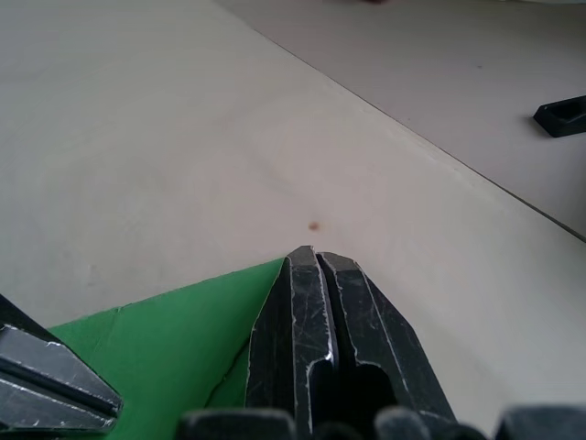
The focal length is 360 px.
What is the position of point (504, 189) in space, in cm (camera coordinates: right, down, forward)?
(7.3, -1.0, 12.2)

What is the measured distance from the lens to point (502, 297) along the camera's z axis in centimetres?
9.9

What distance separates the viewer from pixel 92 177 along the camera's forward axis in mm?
135

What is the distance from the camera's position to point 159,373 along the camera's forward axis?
0.294ft

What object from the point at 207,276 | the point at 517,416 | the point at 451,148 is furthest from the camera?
the point at 451,148

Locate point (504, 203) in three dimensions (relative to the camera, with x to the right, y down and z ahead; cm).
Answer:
(7.0, -0.5, 11.8)

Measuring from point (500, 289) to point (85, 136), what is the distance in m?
0.162

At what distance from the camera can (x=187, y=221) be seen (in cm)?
12.2

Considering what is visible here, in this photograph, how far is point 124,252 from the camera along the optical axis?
115 mm

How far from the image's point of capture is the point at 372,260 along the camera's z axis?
4.31 inches

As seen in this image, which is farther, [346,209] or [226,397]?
[346,209]

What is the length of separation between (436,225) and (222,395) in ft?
0.262

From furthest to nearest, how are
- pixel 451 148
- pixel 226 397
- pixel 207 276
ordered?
pixel 451 148, pixel 207 276, pixel 226 397

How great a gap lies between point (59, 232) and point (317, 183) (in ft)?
0.296

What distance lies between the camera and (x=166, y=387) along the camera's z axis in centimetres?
8.8

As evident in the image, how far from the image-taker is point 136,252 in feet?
0.377

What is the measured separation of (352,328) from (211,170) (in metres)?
0.091

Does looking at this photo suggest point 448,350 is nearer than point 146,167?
Yes

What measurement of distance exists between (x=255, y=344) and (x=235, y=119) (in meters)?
0.108

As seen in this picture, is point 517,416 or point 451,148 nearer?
point 517,416

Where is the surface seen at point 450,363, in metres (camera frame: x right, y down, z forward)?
(0.040, 0.037, 0.090)

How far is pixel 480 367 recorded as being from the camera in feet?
0.289

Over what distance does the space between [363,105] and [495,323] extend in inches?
3.83
